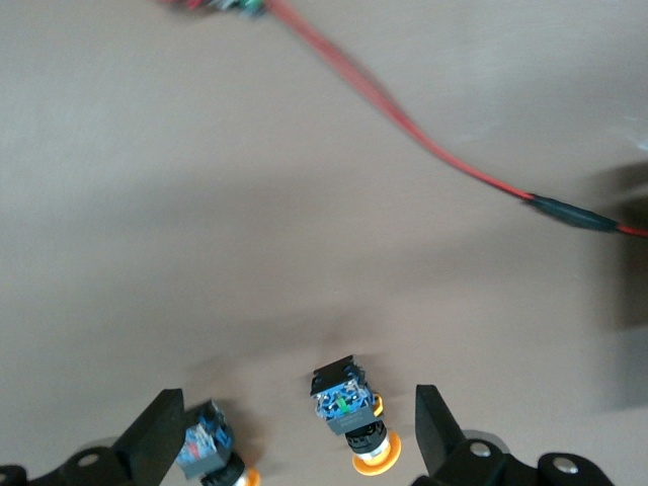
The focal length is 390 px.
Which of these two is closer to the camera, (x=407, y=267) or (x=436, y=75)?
(x=436, y=75)

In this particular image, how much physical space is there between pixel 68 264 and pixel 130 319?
0.06m

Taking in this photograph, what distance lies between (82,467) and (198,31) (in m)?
0.21

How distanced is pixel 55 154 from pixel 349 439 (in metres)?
0.27

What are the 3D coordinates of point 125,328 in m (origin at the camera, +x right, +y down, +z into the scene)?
(-0.145, 0.058, 0.279)

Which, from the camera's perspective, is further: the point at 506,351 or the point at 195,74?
the point at 506,351

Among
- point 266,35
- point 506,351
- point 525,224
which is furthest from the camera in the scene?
point 506,351

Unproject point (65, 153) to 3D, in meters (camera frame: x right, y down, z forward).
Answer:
(-0.162, -0.058, 0.241)

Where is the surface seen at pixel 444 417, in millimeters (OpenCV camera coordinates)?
(37, 54, 123)

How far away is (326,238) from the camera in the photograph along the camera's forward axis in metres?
0.26

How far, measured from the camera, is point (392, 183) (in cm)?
24.3

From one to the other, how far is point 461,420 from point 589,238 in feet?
0.53

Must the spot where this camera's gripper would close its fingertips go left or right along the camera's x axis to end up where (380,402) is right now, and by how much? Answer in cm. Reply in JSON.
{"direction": "right", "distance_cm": 4.8}

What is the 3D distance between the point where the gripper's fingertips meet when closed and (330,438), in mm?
170

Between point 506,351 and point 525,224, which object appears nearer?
point 525,224

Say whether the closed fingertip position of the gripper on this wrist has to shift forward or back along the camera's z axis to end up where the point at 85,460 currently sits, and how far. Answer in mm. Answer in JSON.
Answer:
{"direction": "back", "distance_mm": 63}

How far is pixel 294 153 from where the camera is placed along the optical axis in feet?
0.78

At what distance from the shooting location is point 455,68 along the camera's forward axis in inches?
8.74

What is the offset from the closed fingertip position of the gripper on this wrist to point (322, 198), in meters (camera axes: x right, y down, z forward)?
(0.007, -0.093, 0.083)

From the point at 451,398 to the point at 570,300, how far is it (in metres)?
0.11

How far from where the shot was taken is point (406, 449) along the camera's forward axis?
0.31 metres

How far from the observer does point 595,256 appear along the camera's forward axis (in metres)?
0.26

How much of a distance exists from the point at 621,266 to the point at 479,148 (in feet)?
0.42

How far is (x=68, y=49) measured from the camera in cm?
22.2

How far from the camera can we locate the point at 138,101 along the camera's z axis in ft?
0.76

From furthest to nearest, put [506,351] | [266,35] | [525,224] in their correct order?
1. [506,351]
2. [525,224]
3. [266,35]

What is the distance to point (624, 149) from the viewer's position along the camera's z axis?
0.23m
